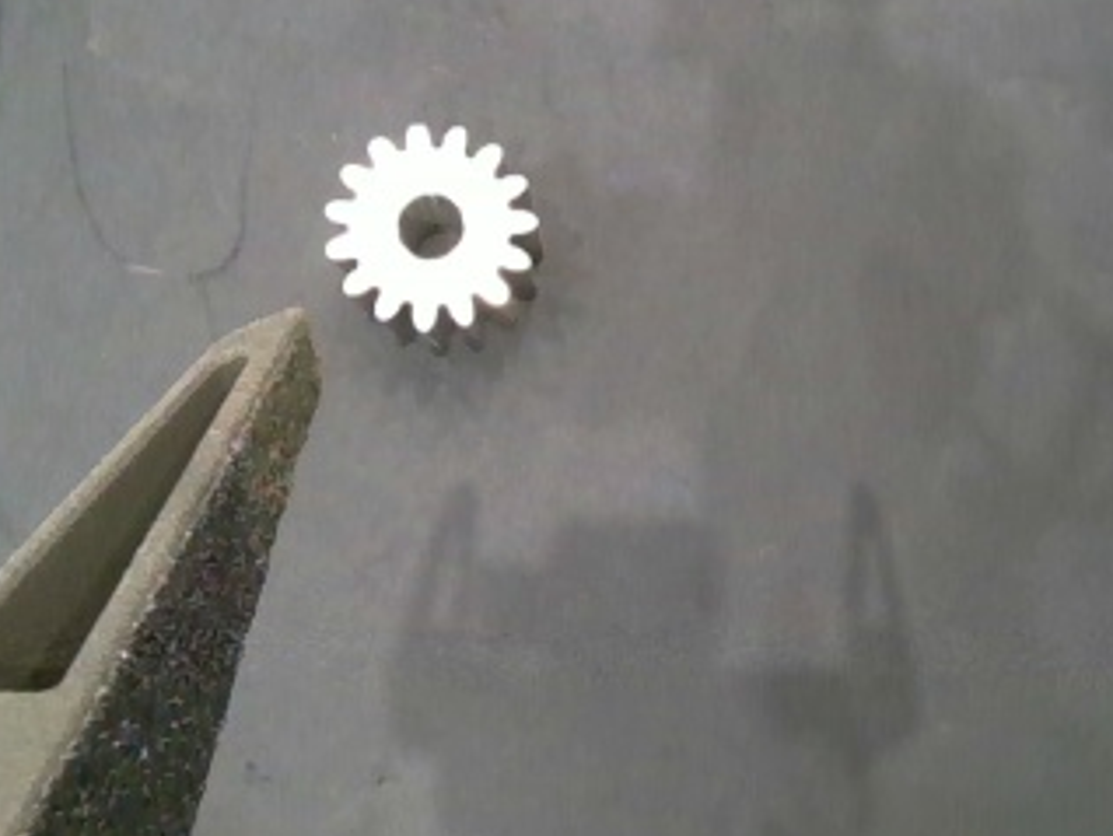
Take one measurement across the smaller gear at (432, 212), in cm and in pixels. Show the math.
Real span: about 4.9 cm
Endpoints: (432, 141), (432, 344)
Span in pixels = 344 - 141 = 203 px
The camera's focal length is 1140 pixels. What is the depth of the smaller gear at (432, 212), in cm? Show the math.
Distance = focal length * real span / span in pixels = 1140 * 4.9 / 203 = 27.5 cm
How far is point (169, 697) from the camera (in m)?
0.09
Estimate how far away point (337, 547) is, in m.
0.29
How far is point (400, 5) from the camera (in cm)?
30.6
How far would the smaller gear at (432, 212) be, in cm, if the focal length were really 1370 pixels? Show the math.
Distance = focal length * real span / span in pixels = 1370 * 4.9 / 203 = 33.1 cm
